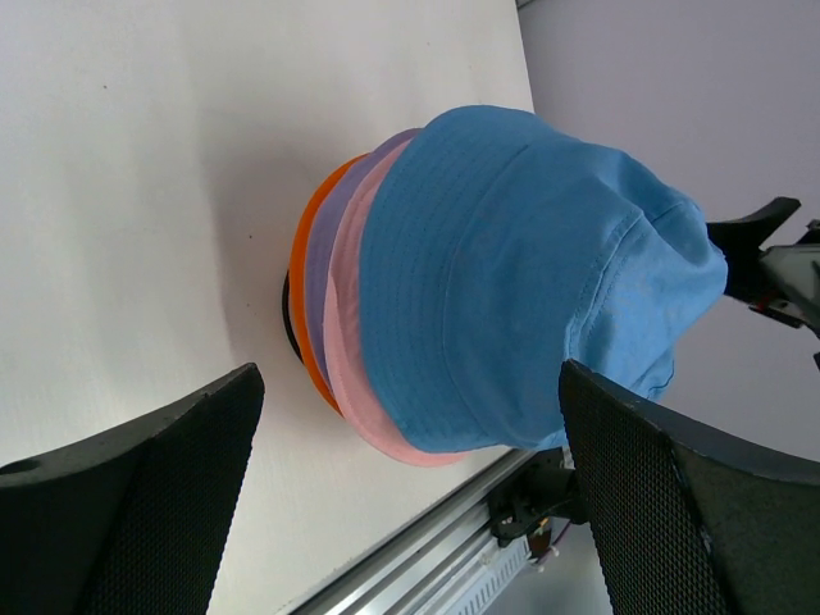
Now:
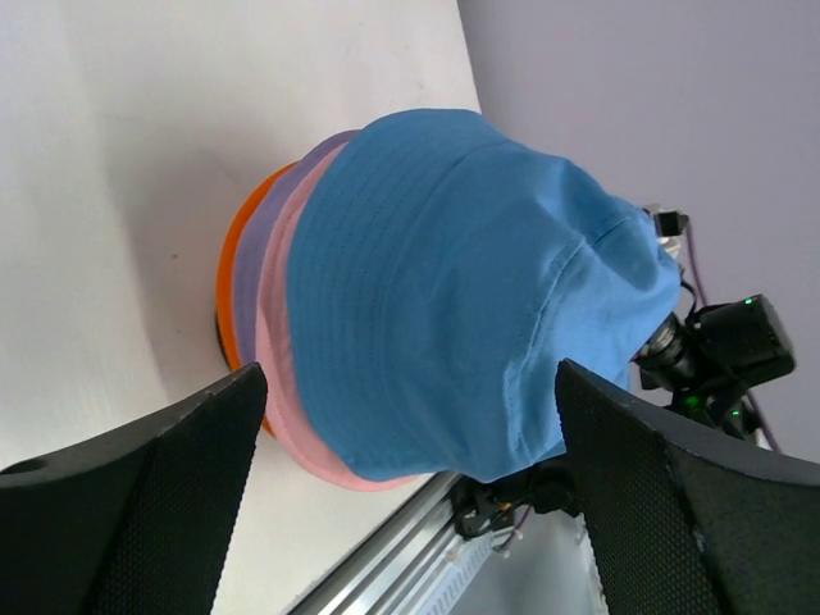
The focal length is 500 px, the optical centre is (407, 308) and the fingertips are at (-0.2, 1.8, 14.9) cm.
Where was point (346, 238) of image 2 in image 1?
[416, 212]
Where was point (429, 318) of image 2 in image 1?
[492, 284]
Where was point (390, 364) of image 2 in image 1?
[448, 327]
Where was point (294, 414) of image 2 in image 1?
[354, 375]
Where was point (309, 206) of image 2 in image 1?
[384, 185]
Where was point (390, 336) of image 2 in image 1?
[452, 301]
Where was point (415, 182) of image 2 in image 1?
[484, 164]
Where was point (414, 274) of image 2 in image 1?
[480, 244]
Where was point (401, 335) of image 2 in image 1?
[463, 299]
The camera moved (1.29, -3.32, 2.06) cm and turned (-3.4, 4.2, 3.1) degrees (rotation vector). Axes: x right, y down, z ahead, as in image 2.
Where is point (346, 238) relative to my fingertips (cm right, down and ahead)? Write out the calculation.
Match in image 1: (416, 212)
Lens distortion: small
Without the rotation = (416, 212) rotated by (3.4, -4.2, -3.1) degrees = (373, 181)
Parallax in y = 181 − 238 = -57 px
Pixels from centre = 181 − 308 = -127 px
Depth = (focal length × move down − pixels from centre × move ahead) / parallax = (500 × (-3.32) − (-127) × 2.06) / (-57) = (-1660 − (-261.62)) / (-57) = -1398.38 / (-57) = 24.5 cm
Right of the camera = (x − centre x) × depth / focal length = (346 − 407) × 24.5 / 500 = -3.0 cm
Down from the camera = (y − centre y) × depth / focal length = (238 − 308) × 24.5 / 500 = -3.4 cm
From the fingertips = (right, down, depth) − fingertips = (-3.0, -3.4, 24.5) − (-0.2, 1.8, 14.9) = (-2.8, -5.2, 9.6) cm
Between the fingers? no
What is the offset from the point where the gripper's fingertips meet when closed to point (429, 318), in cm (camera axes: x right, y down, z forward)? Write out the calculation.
Match in image 1: (492, 284)
Lens distortion: small
Without the rotation = (492, 284) rotated by (3.4, -4.2, -3.1) degrees = (453, 251)
Parallax in y = 251 − 318 = -67 px
Pixels from centre = 251 − 308 = -57 px
Depth = (focal length × move down − pixels from centre × move ahead) / parallax = (500 × (-3.32) − (-57) × 2.06) / (-67) = (-1660 − (-117.42)) / (-67) = -1542.58 / (-67) = 23.0 cm
Right of the camera = (x − centre x) × depth / focal length = (429 − 407) × 23.0 / 500 = 1.0 cm
Down from the camera = (y − centre y) × depth / focal length = (318 − 308) × 23.0 / 500 = 0.5 cm
From the fingertips = (right, down, depth) − fingertips = (1.0, 0.5, 23.0) − (-0.2, 1.8, 14.9) = (1.2, -1.3, 8.1) cm
Between the fingers? no
